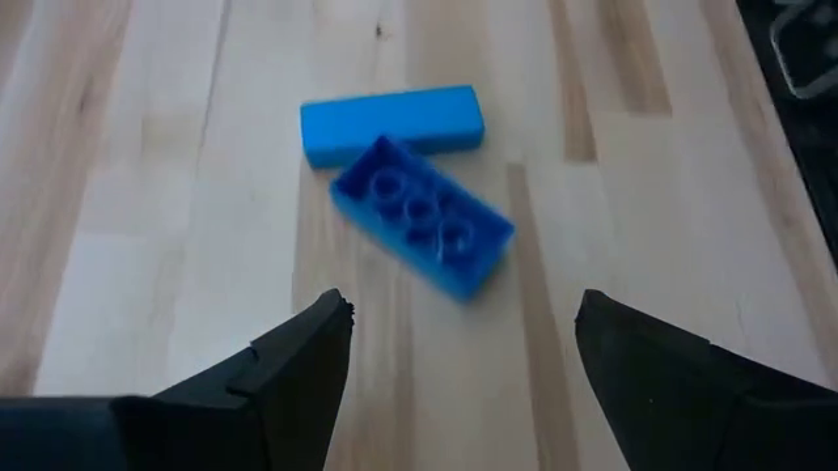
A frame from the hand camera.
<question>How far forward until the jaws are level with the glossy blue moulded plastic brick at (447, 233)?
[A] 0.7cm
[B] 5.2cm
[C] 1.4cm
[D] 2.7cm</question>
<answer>[B] 5.2cm</answer>
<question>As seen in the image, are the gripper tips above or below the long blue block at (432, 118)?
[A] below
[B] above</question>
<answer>[A] below</answer>
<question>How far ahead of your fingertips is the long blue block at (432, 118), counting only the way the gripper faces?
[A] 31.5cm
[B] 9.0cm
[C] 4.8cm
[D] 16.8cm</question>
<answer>[B] 9.0cm</answer>
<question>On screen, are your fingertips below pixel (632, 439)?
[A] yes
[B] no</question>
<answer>[B] no</answer>
